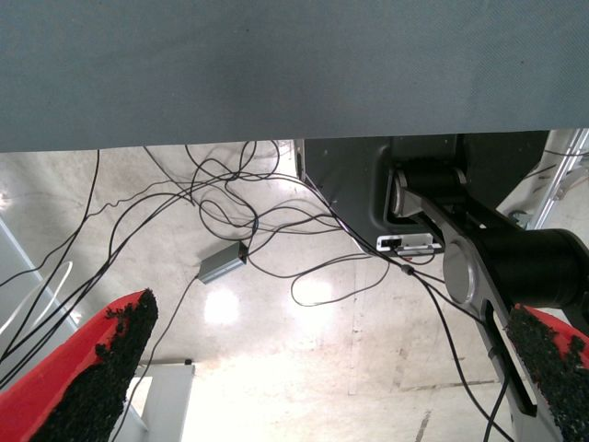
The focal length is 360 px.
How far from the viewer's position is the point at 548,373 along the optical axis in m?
0.080

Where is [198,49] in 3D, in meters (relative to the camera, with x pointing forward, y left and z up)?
(0.197, 0.057, 0.097)

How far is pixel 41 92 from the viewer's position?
20.6 cm

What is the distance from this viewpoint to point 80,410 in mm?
65

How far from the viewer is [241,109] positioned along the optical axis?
218 millimetres

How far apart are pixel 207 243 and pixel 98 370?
142.7 centimetres

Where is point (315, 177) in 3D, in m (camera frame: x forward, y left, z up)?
(0.905, -0.037, 0.119)

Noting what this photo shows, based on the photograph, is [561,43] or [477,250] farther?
[477,250]

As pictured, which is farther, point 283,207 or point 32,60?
point 283,207

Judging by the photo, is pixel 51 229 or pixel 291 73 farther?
pixel 51 229

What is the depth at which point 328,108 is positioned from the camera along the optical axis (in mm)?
220

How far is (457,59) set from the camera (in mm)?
206

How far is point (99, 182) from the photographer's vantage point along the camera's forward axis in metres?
1.262

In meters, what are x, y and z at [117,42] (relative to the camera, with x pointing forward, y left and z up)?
(0.192, 0.100, 0.099)

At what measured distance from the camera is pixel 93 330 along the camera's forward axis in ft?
0.246

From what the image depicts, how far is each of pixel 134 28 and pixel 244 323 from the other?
1.743 metres

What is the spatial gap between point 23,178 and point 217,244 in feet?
2.349

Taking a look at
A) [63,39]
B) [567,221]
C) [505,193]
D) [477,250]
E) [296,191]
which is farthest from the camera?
[567,221]

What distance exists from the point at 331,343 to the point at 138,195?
1.248 m

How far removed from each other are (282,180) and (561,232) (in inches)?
35.09

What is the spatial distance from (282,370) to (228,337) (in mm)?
446

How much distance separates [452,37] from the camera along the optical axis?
19.8 cm

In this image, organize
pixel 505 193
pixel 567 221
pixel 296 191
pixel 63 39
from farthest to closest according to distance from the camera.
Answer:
pixel 567 221, pixel 296 191, pixel 505 193, pixel 63 39
